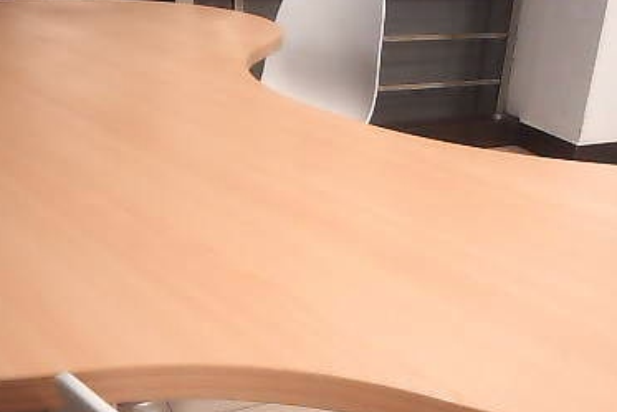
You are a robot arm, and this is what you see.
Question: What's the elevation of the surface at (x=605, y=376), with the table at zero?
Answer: 0.0 cm

